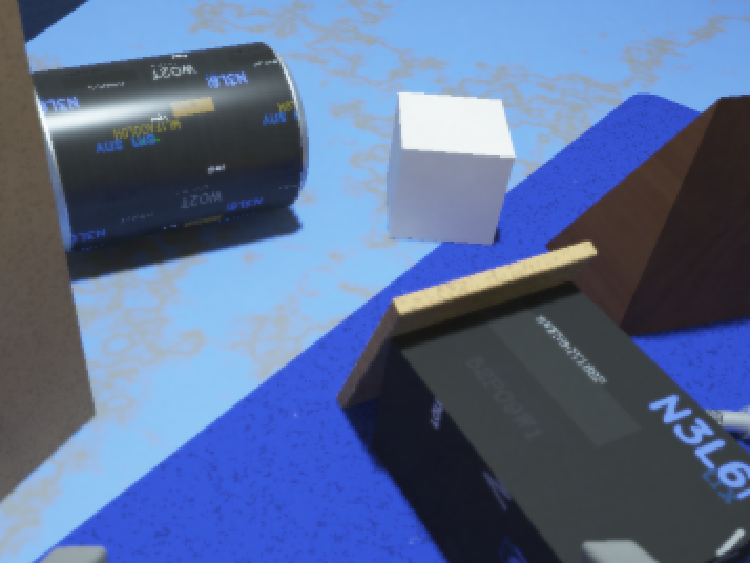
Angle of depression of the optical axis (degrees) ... 40
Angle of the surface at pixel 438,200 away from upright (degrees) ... 0
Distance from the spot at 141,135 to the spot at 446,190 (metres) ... 0.13
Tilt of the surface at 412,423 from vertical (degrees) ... 0
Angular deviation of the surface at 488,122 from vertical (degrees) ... 90
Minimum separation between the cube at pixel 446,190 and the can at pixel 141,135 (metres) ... 0.04
